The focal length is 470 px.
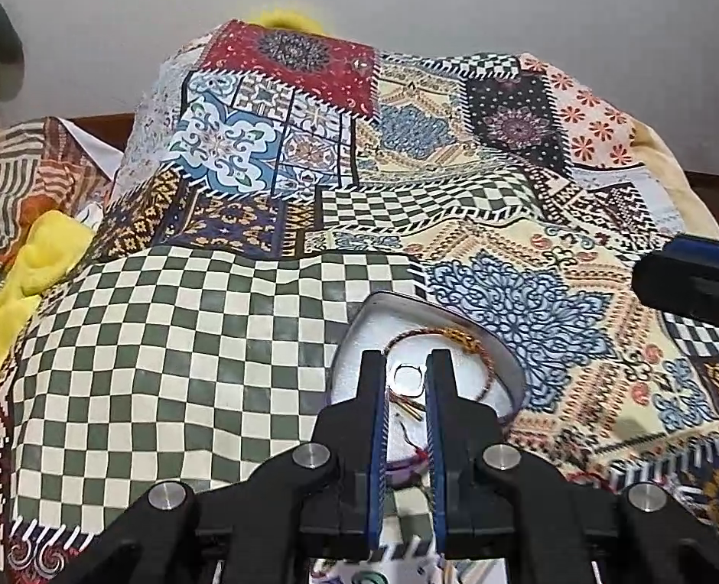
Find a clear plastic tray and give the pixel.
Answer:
(503, 358)

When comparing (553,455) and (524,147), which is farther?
(524,147)

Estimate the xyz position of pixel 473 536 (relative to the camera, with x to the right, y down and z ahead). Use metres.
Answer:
(0.017, 0.041, 0.068)

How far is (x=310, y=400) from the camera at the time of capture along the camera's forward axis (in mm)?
248

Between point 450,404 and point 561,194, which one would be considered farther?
point 561,194

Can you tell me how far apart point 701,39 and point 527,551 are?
77.70 inches

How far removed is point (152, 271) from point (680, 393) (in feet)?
1.09

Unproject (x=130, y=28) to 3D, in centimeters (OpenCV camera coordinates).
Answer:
(-71.7, -76.3, 113.3)

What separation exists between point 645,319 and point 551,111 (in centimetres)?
48.9

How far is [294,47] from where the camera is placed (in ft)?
2.04

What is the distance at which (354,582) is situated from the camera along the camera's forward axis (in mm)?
178

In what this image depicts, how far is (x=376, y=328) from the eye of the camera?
0.26m

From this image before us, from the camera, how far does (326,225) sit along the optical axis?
1.239 ft

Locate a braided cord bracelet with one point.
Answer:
(447, 341)

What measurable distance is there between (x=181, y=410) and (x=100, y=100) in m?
1.47

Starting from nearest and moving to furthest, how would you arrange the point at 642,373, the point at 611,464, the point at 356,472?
the point at 356,472 → the point at 611,464 → the point at 642,373

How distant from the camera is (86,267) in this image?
0.30 metres

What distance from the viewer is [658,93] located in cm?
141.0

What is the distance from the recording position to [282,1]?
115.0 cm

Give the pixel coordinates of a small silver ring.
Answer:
(406,378)
